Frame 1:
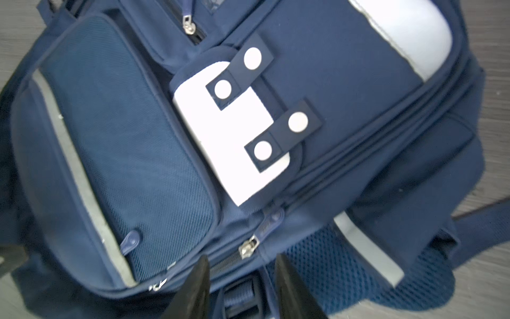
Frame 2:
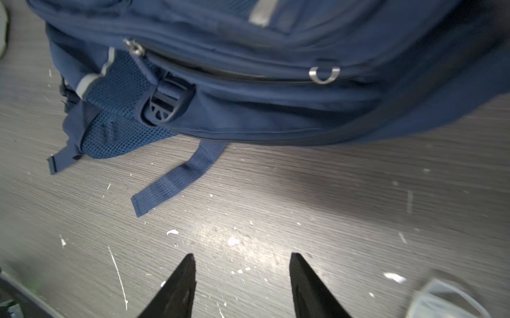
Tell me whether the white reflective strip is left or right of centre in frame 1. right
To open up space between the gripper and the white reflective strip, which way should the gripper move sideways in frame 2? right
